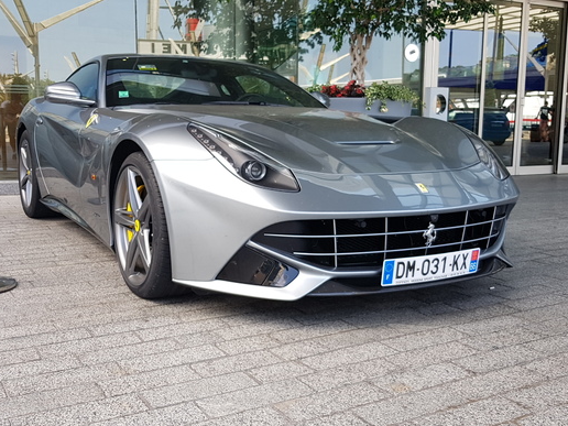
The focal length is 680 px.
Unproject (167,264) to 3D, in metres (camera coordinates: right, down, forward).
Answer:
(-0.50, 0.22, 2.91)

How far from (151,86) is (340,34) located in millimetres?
3720

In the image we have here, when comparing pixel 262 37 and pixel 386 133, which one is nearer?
pixel 386 133

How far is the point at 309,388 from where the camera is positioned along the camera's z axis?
87.0 inches

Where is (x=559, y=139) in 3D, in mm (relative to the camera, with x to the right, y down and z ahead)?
(4654, -1245, 11283)

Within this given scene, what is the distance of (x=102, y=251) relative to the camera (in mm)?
4300

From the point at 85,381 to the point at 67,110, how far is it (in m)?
2.44

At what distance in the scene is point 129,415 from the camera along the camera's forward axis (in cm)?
201

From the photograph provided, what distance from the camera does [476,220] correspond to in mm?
2990

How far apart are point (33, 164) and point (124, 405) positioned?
341 cm

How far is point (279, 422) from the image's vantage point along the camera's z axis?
197cm

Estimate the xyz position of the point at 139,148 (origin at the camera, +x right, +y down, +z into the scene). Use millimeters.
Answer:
(-673, -302, 3159)

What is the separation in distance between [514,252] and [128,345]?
112 inches

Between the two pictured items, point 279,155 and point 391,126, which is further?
point 391,126

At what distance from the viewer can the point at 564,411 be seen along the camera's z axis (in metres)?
2.04

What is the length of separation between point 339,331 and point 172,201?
0.87m

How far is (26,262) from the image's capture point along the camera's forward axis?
4.04 m

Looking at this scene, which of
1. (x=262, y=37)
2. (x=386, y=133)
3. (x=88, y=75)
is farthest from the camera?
(x=262, y=37)

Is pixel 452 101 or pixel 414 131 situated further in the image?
pixel 452 101

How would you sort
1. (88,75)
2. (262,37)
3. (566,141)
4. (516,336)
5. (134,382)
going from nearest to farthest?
(134,382) < (516,336) < (88,75) < (262,37) < (566,141)

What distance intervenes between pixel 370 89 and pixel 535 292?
183 inches

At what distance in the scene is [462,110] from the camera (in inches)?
404

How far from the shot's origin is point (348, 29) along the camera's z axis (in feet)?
24.2
